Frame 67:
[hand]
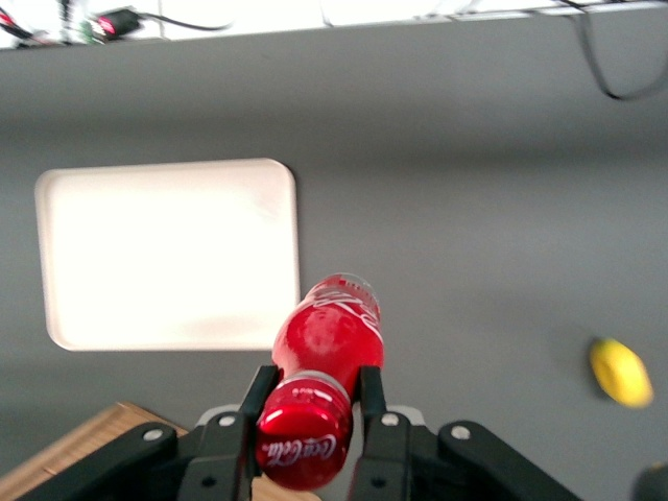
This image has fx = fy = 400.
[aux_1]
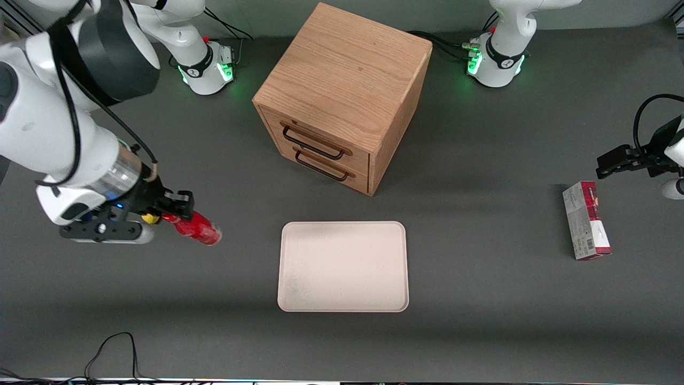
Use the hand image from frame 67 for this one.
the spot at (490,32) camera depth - 21.0 inches
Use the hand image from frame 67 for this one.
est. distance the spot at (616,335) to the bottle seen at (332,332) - 21.9 inches
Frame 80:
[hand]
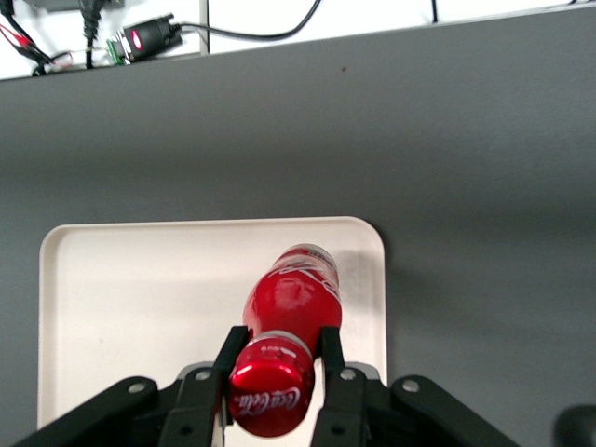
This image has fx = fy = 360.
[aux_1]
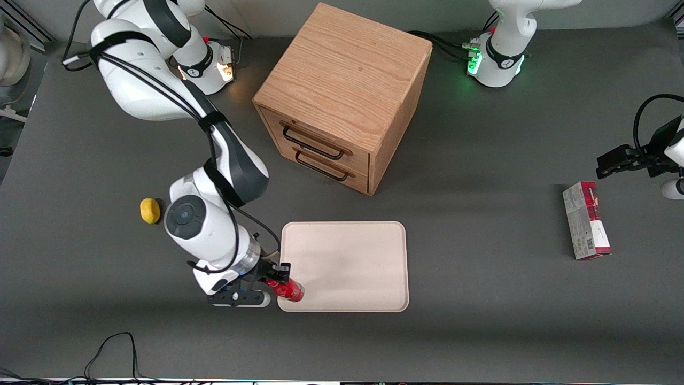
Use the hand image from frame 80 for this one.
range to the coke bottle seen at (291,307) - 6.1 inches
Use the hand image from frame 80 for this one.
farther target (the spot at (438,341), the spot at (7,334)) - the spot at (7,334)
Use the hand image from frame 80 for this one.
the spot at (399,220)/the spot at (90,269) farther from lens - the spot at (90,269)
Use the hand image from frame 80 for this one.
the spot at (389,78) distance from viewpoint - 13.3 inches
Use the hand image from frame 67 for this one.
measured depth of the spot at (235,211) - 22.4 inches
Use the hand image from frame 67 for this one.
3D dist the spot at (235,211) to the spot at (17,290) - 14.1 inches
